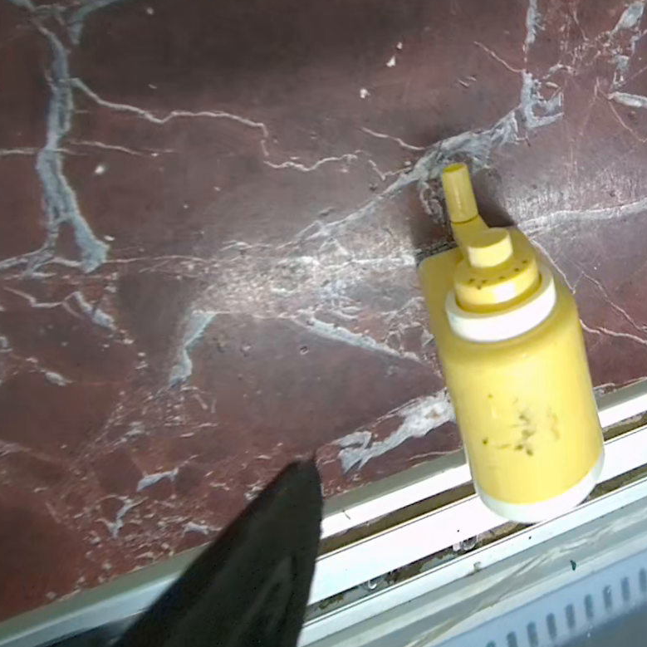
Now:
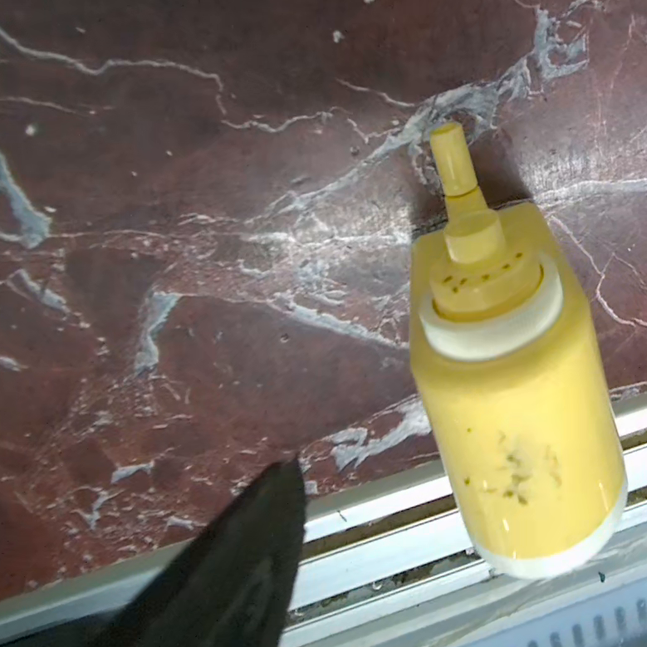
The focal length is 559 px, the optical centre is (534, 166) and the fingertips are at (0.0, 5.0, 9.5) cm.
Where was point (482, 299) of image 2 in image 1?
[499, 294]
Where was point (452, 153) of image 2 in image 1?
[459, 186]
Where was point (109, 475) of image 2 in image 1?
[135, 483]
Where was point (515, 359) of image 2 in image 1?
[525, 339]
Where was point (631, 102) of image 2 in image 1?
[596, 147]
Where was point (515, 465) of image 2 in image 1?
[525, 422]
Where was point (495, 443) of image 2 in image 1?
[510, 405]
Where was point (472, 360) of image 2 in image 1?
[491, 341]
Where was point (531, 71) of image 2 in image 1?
[518, 121]
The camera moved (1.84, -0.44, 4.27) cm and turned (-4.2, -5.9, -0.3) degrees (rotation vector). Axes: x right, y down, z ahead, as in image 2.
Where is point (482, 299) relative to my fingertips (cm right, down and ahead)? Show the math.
In image 1: (499, 294)
Lens distortion: small
Corrected for the turn = (499, 294) rotated by (4.2, 5.9, 0.3) degrees = (556, 251)
Disparity in x = 556 − 482 = 74 px
Pixels from centre = 556 − 534 = 22 px
Depth = (focal length × move right − pixels from centre × move ahead) / disparity = (559 × 1.84 − 22 × 4.27) / 74 = (1028.56 − 93.94) / 74 = 934.62 / 74 = 12.6 cm
Right of the camera ≈ -1.2 cm
Down from the camera ≈ 2.8 cm
From the fingertips = (right, down, depth) − fingertips = (-1.2, 2.8, 12.6) − (0.0, 5.0, 9.5) = (-1.2, -2.2, 3.1) cm
Between the fingers? no
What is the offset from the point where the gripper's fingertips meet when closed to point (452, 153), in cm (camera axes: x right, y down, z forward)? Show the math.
In image 1: (459, 186)
Lens distortion: small
Corrected for the turn = (459, 186) rotated by (4.2, 5.9, 0.3) degrees = (517, 145)
Disparity in x = 517 − 452 = 65 px
Pixels from centre = 517 − 534 = -17 px
Depth = (focal length × move right − pixels from centre × move ahead) / disparity = (559 × 1.84 − (-17) × 4.27) / 65 = (1028.56 − (-72.59)) / 65 = 1101.15 / 65 = 16.9 cm
Right of the camera = (x − centre x) × depth / focal length = (452 − 534) × 16.9 / 559 = -2.5 cm
Down from the camera = (y − centre y) × depth / focal length = (153 − 166) × 16.9 / 559 = -0.4 cm
From the fingertips = (right, down, depth) − fingertips = (-2.5, -0.4, 16.9) − (0.0, 5.0, 9.5) = (-2.5, -5.4, 7.4) cm
Between the fingers? no
